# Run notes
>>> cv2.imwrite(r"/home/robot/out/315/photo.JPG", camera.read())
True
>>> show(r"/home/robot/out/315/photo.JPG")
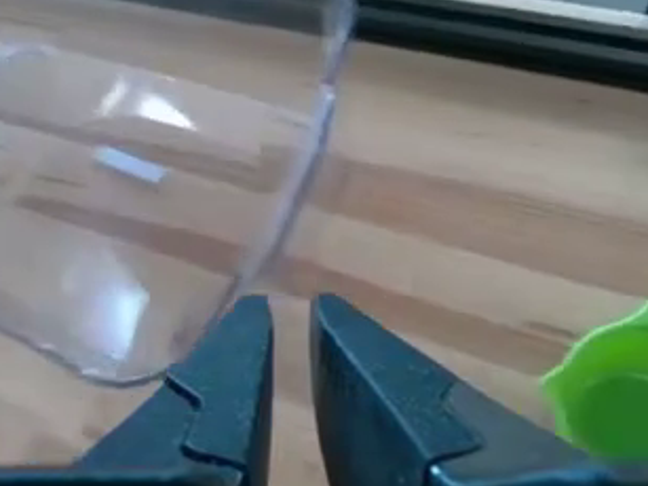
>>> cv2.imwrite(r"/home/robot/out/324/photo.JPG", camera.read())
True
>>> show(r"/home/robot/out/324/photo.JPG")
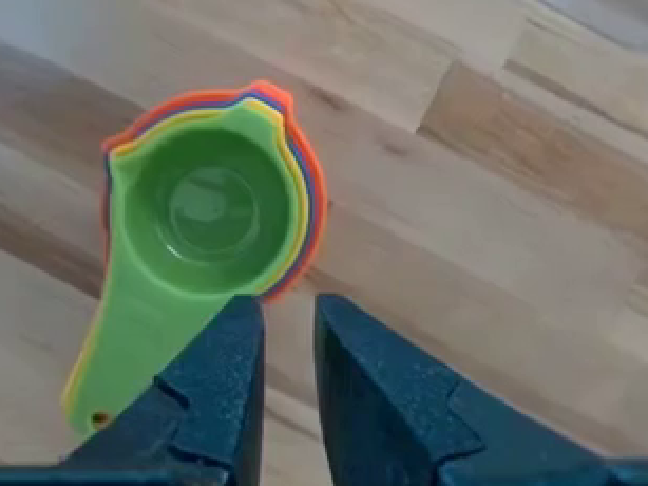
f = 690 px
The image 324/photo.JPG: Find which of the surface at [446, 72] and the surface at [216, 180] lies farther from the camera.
surface at [446, 72]
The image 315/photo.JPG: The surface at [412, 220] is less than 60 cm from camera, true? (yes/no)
Yes.
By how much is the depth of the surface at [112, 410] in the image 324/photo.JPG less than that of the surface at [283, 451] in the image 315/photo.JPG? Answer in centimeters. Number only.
4
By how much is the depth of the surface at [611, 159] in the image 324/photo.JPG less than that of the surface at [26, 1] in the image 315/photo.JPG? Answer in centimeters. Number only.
8
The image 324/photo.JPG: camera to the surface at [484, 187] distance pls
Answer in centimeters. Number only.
32
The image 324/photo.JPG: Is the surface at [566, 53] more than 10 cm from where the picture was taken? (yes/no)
Yes.
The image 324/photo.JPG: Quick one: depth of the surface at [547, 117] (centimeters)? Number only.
32
